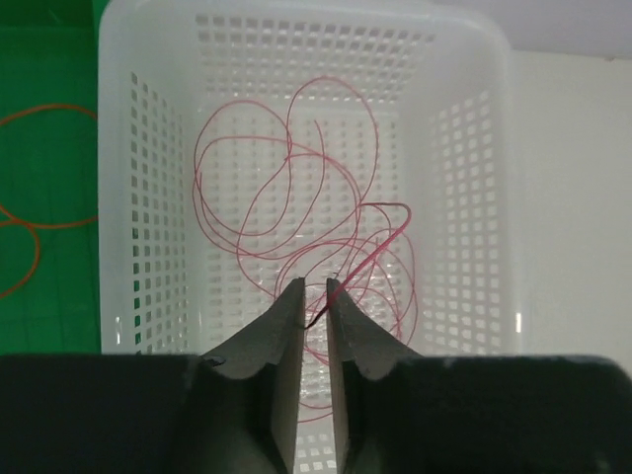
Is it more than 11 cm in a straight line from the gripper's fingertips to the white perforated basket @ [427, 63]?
yes

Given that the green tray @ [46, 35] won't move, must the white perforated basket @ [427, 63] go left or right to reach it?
left

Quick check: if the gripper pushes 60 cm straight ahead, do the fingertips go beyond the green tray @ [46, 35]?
yes

